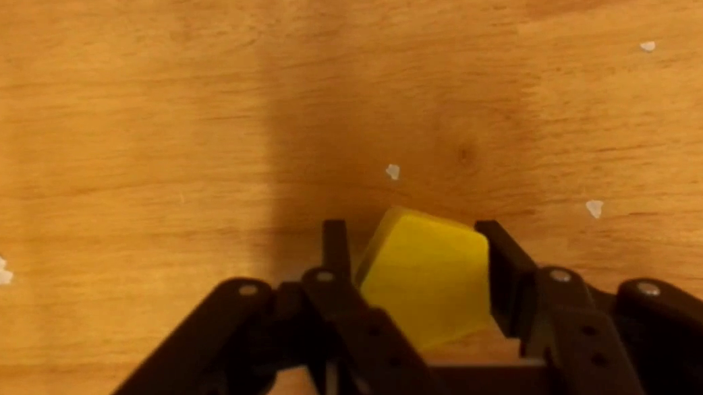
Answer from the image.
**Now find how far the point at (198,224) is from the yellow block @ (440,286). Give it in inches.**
3.8 in.

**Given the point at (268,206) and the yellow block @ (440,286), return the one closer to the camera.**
The yellow block @ (440,286).

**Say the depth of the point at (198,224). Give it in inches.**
7.5 in.

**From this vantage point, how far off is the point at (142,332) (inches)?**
7.5 in.

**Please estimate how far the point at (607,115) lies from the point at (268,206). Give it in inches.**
5.1 in.

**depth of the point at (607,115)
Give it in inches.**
7.3 in.

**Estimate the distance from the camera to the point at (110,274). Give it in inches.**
7.5 in.

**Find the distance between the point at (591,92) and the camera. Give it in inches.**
7.3 in.

